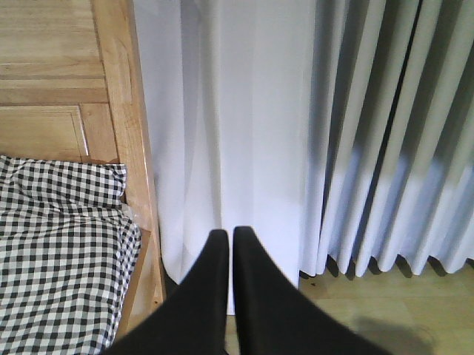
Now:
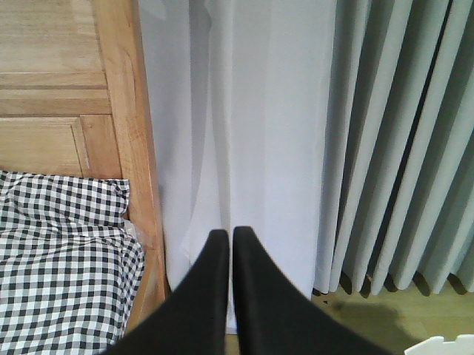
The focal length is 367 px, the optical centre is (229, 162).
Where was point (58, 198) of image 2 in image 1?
[59, 181]
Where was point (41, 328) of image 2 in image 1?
[47, 294]
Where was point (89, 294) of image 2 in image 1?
[91, 265]
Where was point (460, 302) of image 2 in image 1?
[440, 282]
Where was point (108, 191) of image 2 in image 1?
[106, 175]
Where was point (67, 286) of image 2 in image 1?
[70, 258]
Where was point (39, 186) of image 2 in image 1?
[41, 170]
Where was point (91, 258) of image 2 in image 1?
[92, 234]
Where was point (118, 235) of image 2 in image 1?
[116, 215]
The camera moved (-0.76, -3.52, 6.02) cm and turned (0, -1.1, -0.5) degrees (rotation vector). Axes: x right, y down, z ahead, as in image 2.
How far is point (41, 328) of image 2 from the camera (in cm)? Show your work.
Same point in image 1: (47, 294)
Lens distortion: small
Corrected for the turn = (47, 294) rotated by (0, 1.1, 0.5) degrees = (55, 291)
Disparity in y = 291 - 328 = -37 px
Pixels from centre = 291 - 162 = 129 px
Depth = (focal length * move down - pixels from centre * move ahead) / disparity = (367 * (-3.52) - 129 * 6.02) / (-37) = (-1291.84 - 776.58) / (-37) = -2068.42 / (-37) = 55.9 cm
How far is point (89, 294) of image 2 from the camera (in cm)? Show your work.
Same point in image 1: (91, 265)
Lens distortion: small
Corrected for the turn = (91, 265) rotated by (0, 1.1, 0.5) degrees = (98, 263)
Disparity in y = 263 - 294 = -31 px
Pixels from centre = 263 - 162 = 101 px
Depth = (focal length * move down - pixels from centre * move ahead) / disparity = (367 * (-3.52) - 101 * 6.02) / (-31) = (-1291.84 - 608.02) / (-31) = -1899.86 / (-31) = 61.3 cm
